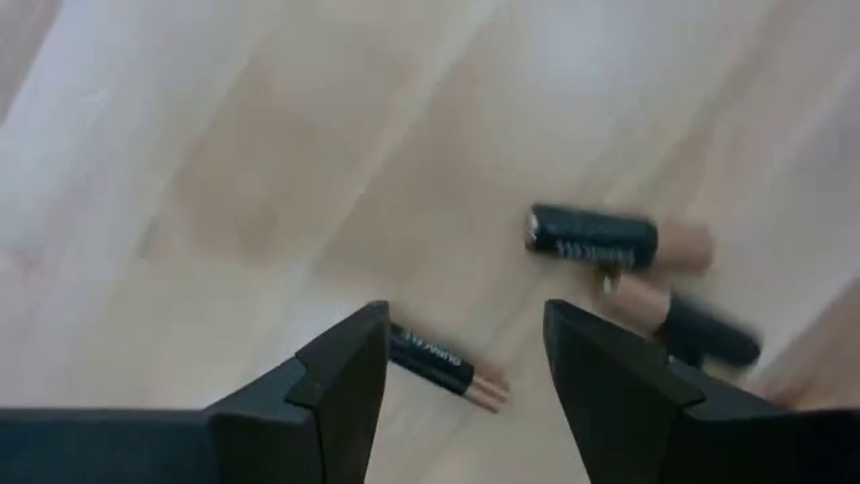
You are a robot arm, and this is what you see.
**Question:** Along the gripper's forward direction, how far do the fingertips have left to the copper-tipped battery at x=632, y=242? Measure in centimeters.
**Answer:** 1.5 centimeters

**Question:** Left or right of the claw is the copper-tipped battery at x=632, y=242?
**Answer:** Right

